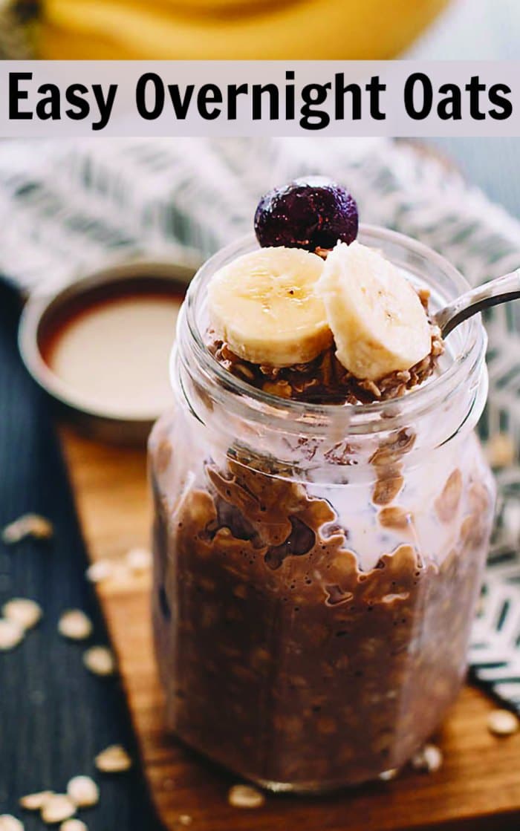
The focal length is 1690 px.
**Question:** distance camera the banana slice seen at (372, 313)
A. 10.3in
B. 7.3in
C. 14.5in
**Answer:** C. 14.5in

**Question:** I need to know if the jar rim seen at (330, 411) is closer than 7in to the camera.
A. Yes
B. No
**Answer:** B. No

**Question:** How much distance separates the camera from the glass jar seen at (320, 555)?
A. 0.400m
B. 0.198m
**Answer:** A. 0.400m

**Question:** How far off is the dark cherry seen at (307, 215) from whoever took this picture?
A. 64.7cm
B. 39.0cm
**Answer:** B. 39.0cm

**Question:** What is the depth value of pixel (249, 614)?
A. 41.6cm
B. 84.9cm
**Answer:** A. 41.6cm

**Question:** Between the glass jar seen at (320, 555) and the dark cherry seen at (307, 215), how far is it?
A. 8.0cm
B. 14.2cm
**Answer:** A. 8.0cm

